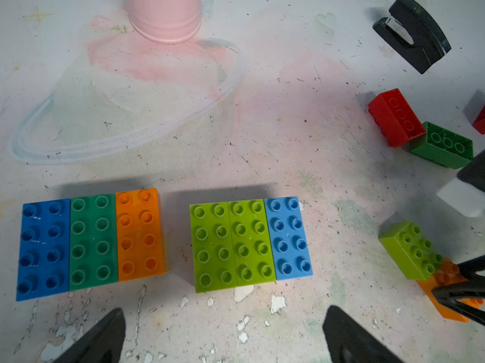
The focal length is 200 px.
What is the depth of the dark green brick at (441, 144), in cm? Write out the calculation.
Physical span ≈ 4.2 cm
Edge pixels: (434, 162), (448, 130)
Apparent span = √((448 - 434)² + (162 - 130)²) = 35 px
Depth = focal length · physical span / apparent span = 200 · 4.2 / 35 = 24.0 cm
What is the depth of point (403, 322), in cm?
20.3
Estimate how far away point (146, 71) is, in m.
0.24
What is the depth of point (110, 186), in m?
0.20
